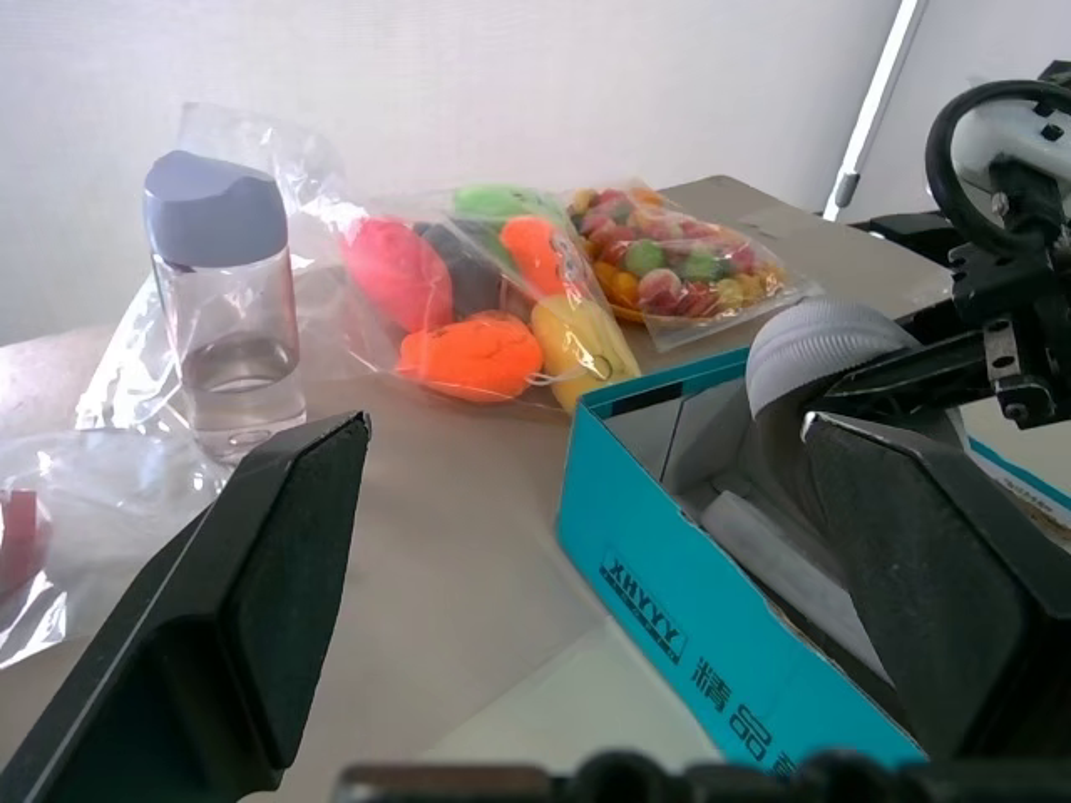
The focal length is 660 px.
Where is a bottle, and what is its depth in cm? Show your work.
Pixel: (213, 213)
Edge pixels: (165, 314), (292, 290)
Apparent size = √((292 − 165)² + (314 − 290)²) = 129 px
Physical size ≈ 5.1 cm
Distance = focal length × physical size ÷ apparent size = 660 × 5.1 ÷ 129 = 26.1 cm
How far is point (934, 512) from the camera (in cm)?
7.2
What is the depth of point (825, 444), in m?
0.101
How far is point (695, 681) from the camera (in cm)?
24.7
